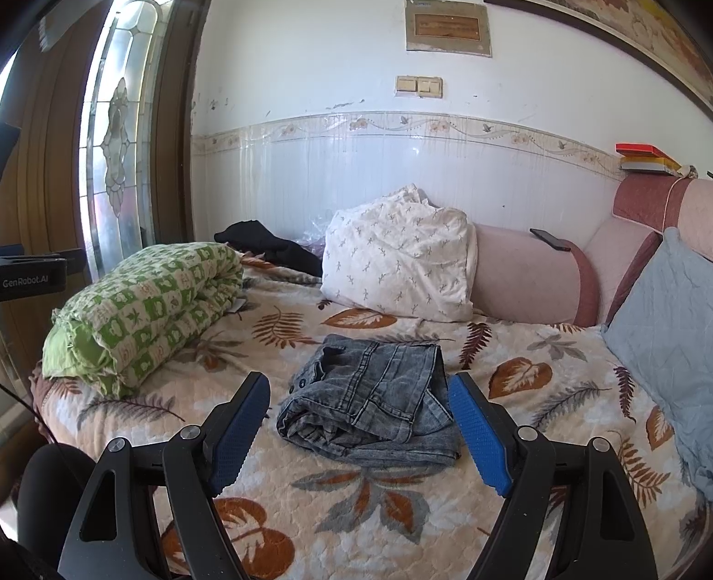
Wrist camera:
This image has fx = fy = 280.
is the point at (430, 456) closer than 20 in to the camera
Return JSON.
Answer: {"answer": true}
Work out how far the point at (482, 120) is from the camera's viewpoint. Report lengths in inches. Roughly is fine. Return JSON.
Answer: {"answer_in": 31}
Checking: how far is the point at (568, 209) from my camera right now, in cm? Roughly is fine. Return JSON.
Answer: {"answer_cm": 77}
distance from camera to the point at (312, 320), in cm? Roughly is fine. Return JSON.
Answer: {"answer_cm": 62}
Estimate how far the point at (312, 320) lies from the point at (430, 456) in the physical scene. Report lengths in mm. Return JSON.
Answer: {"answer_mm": 411}
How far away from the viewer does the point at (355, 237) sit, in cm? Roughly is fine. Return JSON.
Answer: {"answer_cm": 71}
